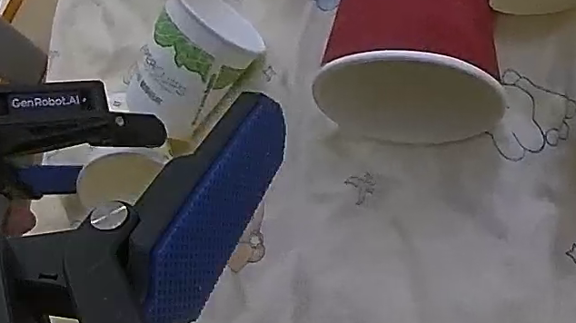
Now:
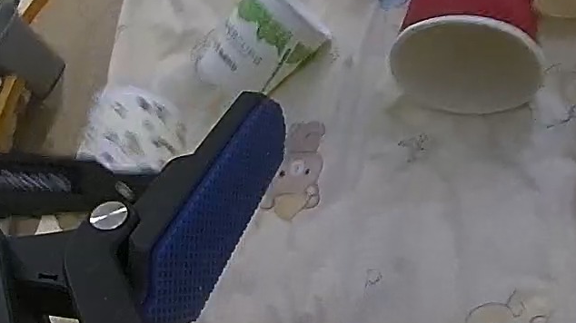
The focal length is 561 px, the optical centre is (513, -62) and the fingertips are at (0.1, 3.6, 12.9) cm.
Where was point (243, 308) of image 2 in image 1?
out of view
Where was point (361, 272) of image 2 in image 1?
out of view
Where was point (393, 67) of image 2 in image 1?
[321, 102]
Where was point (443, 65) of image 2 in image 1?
[382, 96]
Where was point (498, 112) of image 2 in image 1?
[455, 141]
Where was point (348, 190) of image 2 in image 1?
[295, 240]
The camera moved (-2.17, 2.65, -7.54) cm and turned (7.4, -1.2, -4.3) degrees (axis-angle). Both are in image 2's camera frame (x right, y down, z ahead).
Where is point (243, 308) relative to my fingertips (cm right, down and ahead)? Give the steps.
Match in image 1: out of view, so can't triangulate
Estimated depth ≈ 23.7 cm
Right of the camera ≈ -15.2 cm
Down from the camera ≈ 20.9 cm
Offset = (right, down, depth) - fingertips = (-15.2, 20.9, 23.7) - (0.1, 3.6, 12.9) = (-15.3, 17.3, 10.8) cm
Between the fingers? no
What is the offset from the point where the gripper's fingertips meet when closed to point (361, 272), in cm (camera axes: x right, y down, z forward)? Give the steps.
Match in image 1: out of view, so can't triangulate
Estimated depth ≈ 25.4 cm
Right of the camera ≈ -8.2 cm
Down from the camera ≈ 18.0 cm
Offset = (right, down, depth) - fingertips = (-8.2, 18.0, 25.4) - (0.1, 3.6, 12.9) = (-8.3, 14.4, 12.5) cm
Between the fingers? no
